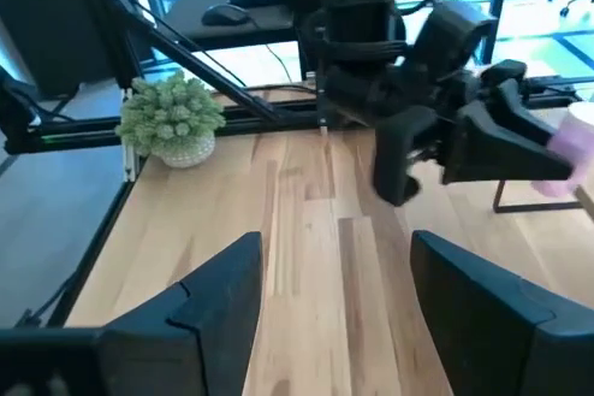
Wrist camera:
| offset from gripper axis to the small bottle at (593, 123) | 7.0 in to the right; 0.1 in up |
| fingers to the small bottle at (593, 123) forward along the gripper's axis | 6.0 in |
